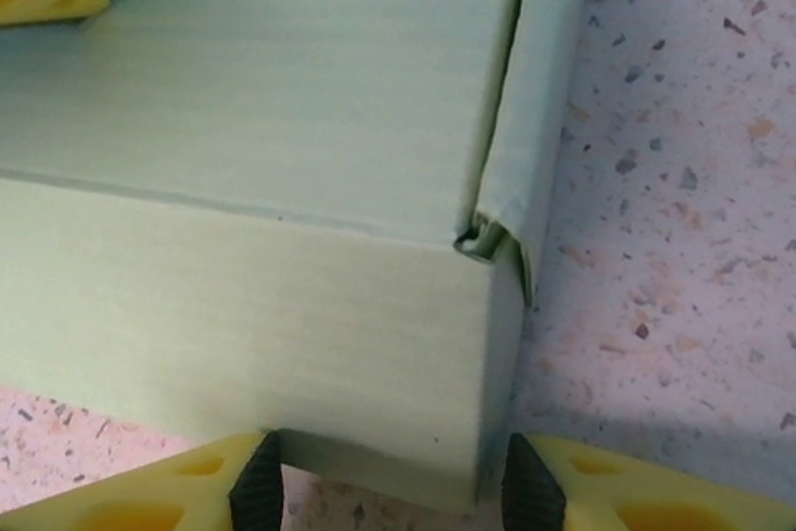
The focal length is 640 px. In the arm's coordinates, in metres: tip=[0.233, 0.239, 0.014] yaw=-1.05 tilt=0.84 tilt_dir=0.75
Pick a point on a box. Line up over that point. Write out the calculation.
Box: at (239, 204)
Spot straight below the gripper: (395, 466)
Error right in the image ≈ -0.007 m
Error up in the image ≈ 0.027 m
Image right, in the arm's axes = (cos(yaw), sin(yaw)) = (cos(-1.05), sin(-1.05)) = (0.498, -0.867)
Image up, in the arm's axes = (-sin(yaw), cos(yaw)) = (0.867, 0.498)
Move = error right · image right + error up · image up = -0.007 · (0.498, -0.867) + 0.027 · (0.867, 0.498) = (0.020, 0.020) m
New position = tip + move = (0.233, 0.239) + (0.020, 0.020) = (0.253, 0.259) m
Distance to move = √(0.020² + 0.020²) = 0.028 m
Already lined up (within 0.02 m)? 0.028 ≥ 0.02, so no
